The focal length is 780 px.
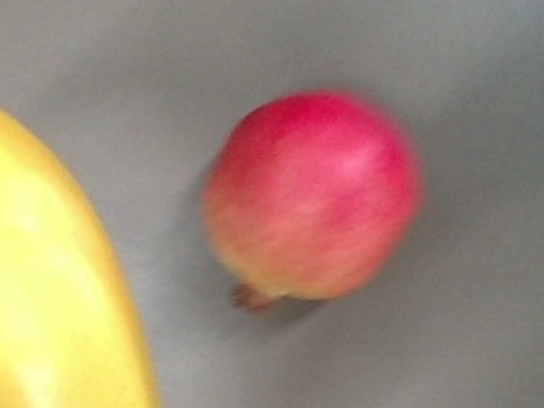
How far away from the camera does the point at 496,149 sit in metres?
0.338

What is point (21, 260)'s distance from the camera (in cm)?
12.7

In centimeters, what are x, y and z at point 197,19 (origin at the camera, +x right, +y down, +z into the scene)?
(-3.3, -7.8, 33.7)

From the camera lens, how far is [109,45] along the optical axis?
338mm

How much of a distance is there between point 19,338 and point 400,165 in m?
0.178

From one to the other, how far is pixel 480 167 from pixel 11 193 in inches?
9.65

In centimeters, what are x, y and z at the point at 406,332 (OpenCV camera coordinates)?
(5.5, 5.5, 33.9)

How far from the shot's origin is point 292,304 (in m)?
0.338

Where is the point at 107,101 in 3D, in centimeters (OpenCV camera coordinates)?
(-7.2, -4.5, 33.8)

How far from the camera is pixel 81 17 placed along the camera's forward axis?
338 mm

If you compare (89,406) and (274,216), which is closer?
(89,406)

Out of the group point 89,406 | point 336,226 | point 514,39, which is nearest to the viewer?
point 89,406

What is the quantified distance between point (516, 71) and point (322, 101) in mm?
100

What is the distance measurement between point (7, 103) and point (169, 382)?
144mm

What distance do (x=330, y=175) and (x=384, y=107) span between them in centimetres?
8.2

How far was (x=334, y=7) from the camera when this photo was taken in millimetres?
337

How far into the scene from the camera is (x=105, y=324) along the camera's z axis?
133 millimetres

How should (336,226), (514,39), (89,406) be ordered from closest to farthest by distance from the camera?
(89,406) < (336,226) < (514,39)

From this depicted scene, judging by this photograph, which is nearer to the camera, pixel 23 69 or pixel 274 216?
pixel 274 216

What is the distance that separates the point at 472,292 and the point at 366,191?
96 mm

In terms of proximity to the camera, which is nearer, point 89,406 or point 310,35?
point 89,406

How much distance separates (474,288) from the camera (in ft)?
1.110

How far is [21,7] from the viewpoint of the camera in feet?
1.108
